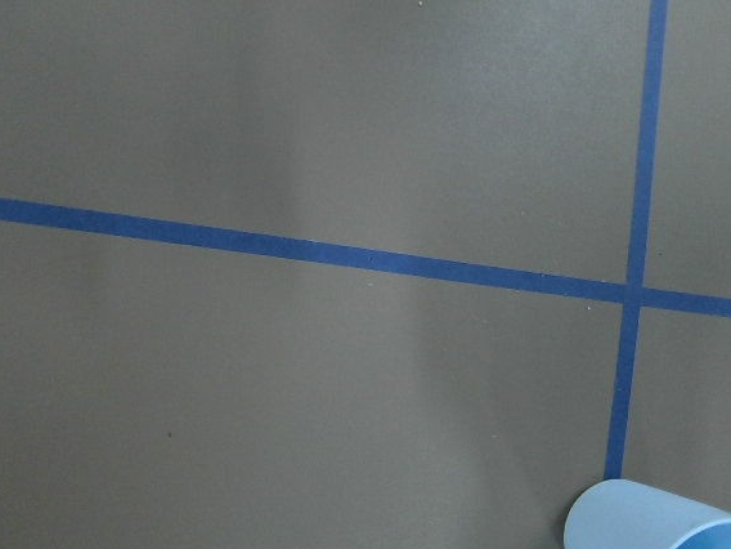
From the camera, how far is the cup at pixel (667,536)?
Somewhere near 0.238 m.

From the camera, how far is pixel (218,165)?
Somewhere near 0.284 m.

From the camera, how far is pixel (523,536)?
Somewhere near 0.304 m.

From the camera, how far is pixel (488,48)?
Somewhere near 0.303 m.

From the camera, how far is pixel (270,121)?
Somewhere near 0.288 m.

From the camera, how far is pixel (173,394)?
Somewhere near 0.281 m.

